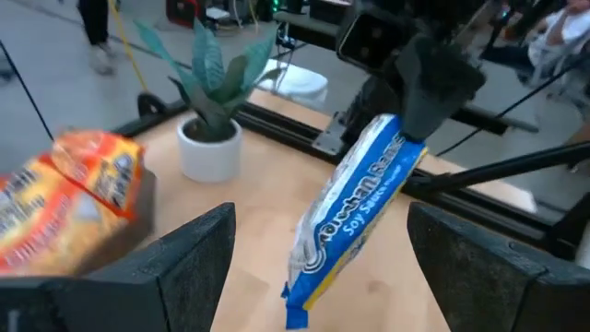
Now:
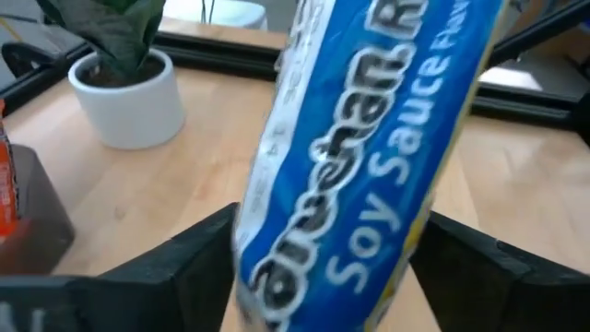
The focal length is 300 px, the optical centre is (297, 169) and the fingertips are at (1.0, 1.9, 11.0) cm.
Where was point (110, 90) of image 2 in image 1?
[199, 144]
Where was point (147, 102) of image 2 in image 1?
[219, 155]
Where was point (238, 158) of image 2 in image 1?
[267, 205]
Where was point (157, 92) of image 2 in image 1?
[227, 150]
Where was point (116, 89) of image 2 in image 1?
[203, 144]
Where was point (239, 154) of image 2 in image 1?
[269, 203]
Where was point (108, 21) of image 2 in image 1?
[212, 107]
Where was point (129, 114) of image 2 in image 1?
[206, 160]
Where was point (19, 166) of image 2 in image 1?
[144, 182]
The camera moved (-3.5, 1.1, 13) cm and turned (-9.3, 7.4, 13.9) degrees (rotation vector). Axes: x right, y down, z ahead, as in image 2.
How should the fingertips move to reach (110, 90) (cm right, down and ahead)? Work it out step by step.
Same point in image 1: (199, 144)
Lens distortion: small
Corrected for the turn = (199, 144) rotated by (9.3, -7.4, -13.9) degrees = (142, 123)
Disparity in y = 123 - 90 = 33 px
Pixels from centre = 123 - 169 = -46 px
Depth = (focal length × move down - pixels from centre × move ahead) / disparity = (300 × 1.1 - (-46) × 13) / 33 = (330 - (-598)) / 33 = 928 / 33 = 28.1 cm
Right of the camera ≈ -17.8 cm
Down from the camera ≈ -7.4 cm
Offset = (right, down, depth) - fingertips = (-17.8, -7.4, 28.1) - (1.0, 1.9, 11.0) = (-18.8, -9.3, 17.1) cm
Between the fingers? no
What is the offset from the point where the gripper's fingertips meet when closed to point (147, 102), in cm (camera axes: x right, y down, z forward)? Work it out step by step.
Same point in image 1: (219, 155)
Lens distortion: small
Corrected for the turn = (219, 155) rotated by (9.3, -7.4, -13.9) degrees = (167, 130)
Disparity in y = 130 - 102 = 28 px
Pixels from centre = 130 - 169 = -39 px
Depth = (focal length × move down - pixels from centre × move ahead) / disparity = (300 × 1.1 - (-39) × 13) / 28 = (330 - (-507)) / 28 = 837 / 28 = 29.9 cm
Right of the camera ≈ -15.1 cm
Down from the camera ≈ -6.7 cm
Offset = (right, down, depth) - fingertips = (-15.1, -6.7, 29.9) - (1.0, 1.9, 11.0) = (-16.1, -8.6, 18.9) cm
Between the fingers? no
